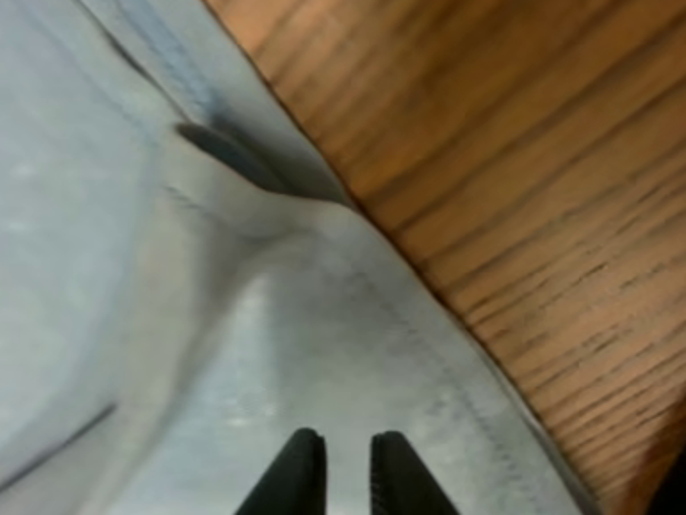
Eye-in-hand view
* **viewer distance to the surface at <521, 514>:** 16 cm
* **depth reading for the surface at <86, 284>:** 14 cm
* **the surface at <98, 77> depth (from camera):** 12 cm
